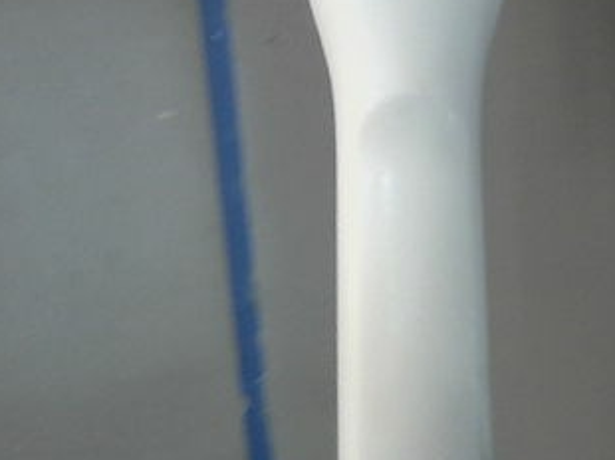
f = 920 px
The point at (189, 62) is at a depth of 0.31 m.
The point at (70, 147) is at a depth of 0.33 m.
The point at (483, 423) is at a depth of 0.14 m.
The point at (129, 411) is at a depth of 0.35 m.
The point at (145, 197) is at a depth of 0.33 m.
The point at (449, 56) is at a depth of 0.14 m.
